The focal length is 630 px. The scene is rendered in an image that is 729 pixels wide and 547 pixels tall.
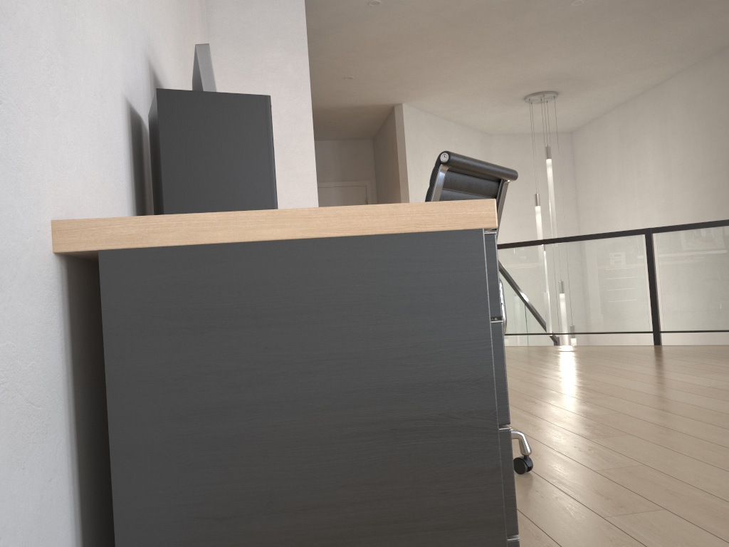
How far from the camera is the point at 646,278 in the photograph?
7488 millimetres

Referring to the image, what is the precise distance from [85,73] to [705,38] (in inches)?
242

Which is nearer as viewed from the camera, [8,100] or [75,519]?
[8,100]

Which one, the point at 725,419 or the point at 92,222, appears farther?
the point at 725,419

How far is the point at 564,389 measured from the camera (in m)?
3.57

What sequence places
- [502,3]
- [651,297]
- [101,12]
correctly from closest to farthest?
[101,12], [502,3], [651,297]

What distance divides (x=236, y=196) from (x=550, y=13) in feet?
14.5

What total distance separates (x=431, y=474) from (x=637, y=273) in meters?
5.14

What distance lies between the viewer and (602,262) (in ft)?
18.5

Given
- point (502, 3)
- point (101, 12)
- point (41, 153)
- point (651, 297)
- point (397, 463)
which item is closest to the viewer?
point (41, 153)

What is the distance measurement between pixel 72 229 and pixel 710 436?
93.6 inches

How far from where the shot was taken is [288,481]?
839 millimetres

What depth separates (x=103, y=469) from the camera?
971mm

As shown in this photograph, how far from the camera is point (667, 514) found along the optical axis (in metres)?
1.63

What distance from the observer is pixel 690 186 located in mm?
6613

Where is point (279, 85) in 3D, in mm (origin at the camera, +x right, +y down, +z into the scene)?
(-522, -1152, 3877)

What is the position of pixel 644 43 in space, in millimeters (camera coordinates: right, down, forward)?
(2541, -2089, 5727)

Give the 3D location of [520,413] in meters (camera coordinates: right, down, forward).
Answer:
(0.74, 0.67, 3.00)

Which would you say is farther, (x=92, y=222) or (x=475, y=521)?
(x=475, y=521)

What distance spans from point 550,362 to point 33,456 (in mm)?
4422

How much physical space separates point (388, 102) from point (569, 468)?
553cm

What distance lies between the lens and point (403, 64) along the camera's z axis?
5.85m

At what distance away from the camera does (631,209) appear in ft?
25.3
